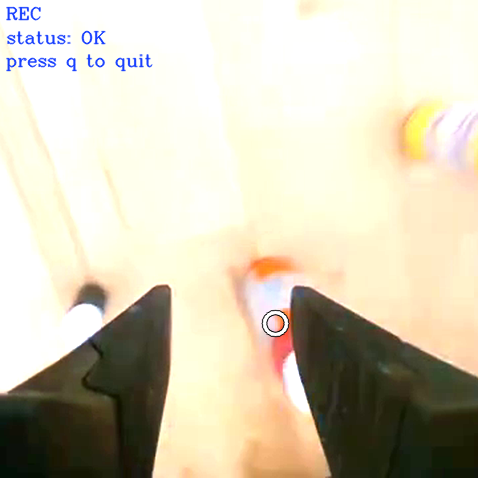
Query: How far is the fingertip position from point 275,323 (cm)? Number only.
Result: 10.2
